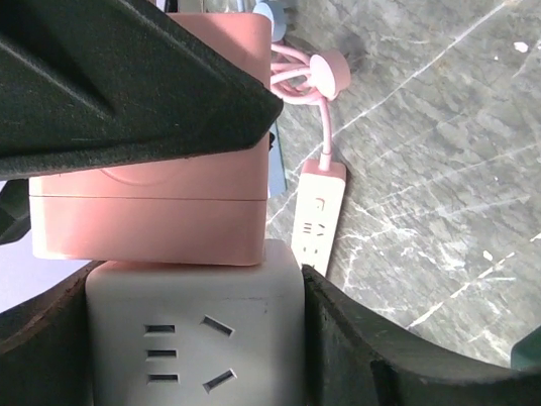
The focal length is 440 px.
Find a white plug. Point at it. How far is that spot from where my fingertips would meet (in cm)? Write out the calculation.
Where the fingertips would meet: at (208, 272), depth ≈ 14.9 cm
White plug: at (199, 326), depth ≈ 10.7 cm
Forward = object depth − fingertip depth = 10.7 − 14.9 = -4.2 cm
Right of the fingertips ≈ 0.0 cm
Down from the fingertips ≈ 0.8 cm
Straight-line distance = √(forward² + right² + down²) = √((-4.2)² + 0.0² + 0.8²) = 4.3 cm
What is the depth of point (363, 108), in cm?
37.7
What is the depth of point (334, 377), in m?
0.099
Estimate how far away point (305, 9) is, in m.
0.402
